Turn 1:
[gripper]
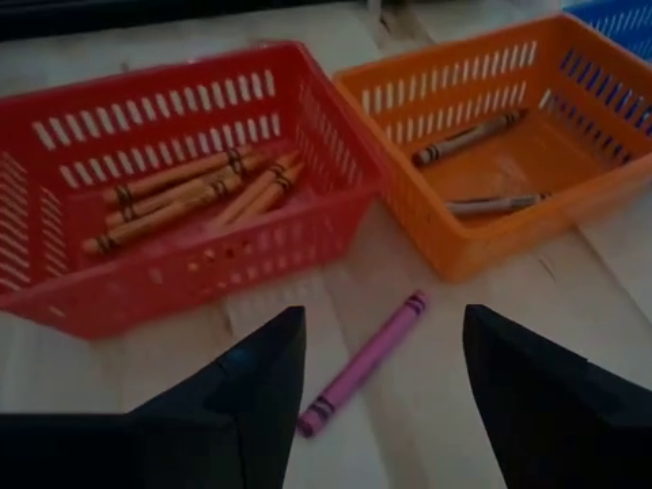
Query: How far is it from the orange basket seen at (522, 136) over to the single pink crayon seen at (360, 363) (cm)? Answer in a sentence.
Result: The distance of the orange basket seen at (522, 136) from the single pink crayon seen at (360, 363) is about 18.2 cm.
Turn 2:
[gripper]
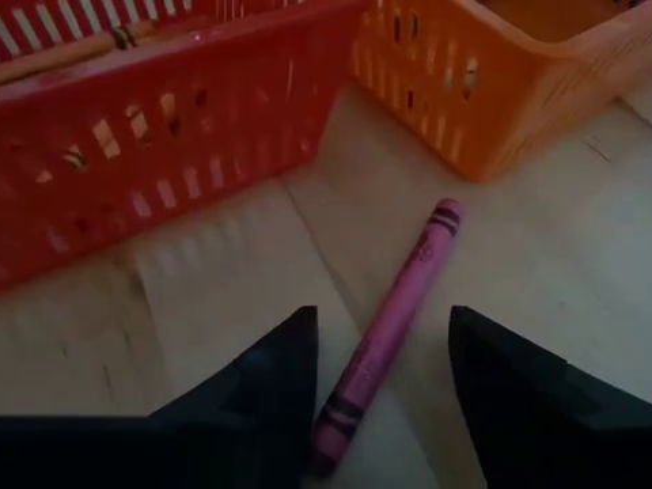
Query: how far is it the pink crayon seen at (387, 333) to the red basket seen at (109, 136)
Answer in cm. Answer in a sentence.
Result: The vector from the pink crayon seen at (387, 333) to the red basket seen at (109, 136) has a length of 7.5 cm.
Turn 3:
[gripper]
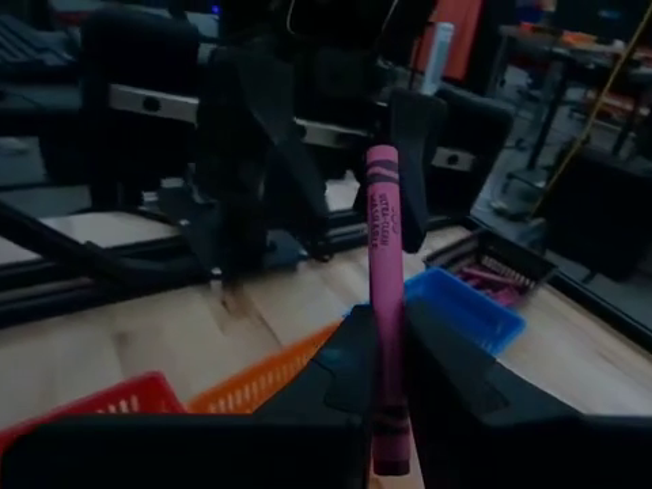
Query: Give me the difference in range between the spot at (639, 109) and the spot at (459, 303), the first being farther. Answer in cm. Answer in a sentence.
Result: The range offset of the spot at (639, 109) beyond the spot at (459, 303) is 220.6 cm.
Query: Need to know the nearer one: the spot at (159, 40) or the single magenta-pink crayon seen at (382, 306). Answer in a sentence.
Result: Measured from the camera, the closer of the spot at (159, 40) and the single magenta-pink crayon seen at (382, 306) is the single magenta-pink crayon seen at (382, 306).
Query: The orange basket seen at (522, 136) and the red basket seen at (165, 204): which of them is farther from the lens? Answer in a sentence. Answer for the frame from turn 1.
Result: Given the orange basket seen at (522, 136) and the red basket seen at (165, 204), the farther one from the lens is the orange basket.
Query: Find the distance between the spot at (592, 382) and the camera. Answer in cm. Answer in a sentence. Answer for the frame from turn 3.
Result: The spot at (592, 382) appears at a camera distance of 44.6 cm.
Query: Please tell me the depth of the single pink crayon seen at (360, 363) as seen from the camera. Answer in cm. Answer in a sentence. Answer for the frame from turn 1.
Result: Measured from the camera, the single pink crayon seen at (360, 363) is 18.3 cm away.
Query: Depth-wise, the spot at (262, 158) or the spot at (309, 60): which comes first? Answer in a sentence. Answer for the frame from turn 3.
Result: Looking at the spot at (262, 158) and the spot at (309, 60), the camera sits closer to the spot at (262, 158).
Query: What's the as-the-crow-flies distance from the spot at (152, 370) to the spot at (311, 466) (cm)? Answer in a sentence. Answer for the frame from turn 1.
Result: The segment joining the spot at (152, 370) and the spot at (311, 466) has a length of 7.6 cm.
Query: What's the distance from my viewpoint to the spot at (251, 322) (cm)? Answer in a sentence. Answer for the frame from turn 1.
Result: Along the camera's viewing axis, the spot at (251, 322) is 19.8 cm out.
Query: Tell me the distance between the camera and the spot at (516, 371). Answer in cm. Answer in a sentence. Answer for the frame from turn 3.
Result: The distance from the camera to the spot at (516, 371) is 44.3 cm.
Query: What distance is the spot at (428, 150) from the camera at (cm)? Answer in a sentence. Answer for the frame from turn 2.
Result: Relative to the camera, the spot at (428, 150) sits at a depth of 14.1 cm.
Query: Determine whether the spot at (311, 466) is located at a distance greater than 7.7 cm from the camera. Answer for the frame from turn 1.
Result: yes
